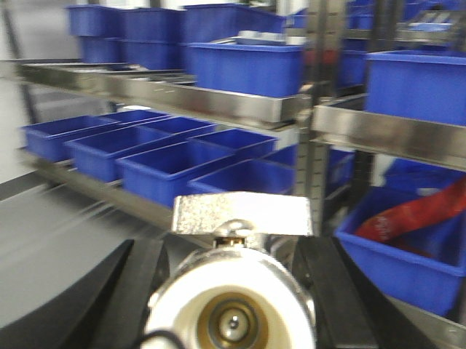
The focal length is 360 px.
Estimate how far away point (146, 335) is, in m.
0.085
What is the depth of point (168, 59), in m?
1.946
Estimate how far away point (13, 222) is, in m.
2.104
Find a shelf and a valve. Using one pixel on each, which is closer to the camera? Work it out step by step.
Shelf: at (386, 134), depth ≈ 90.2 cm
Valve: at (231, 312), depth ≈ 11.2 cm
Depths: 11.2 < 90.2
Answer: valve
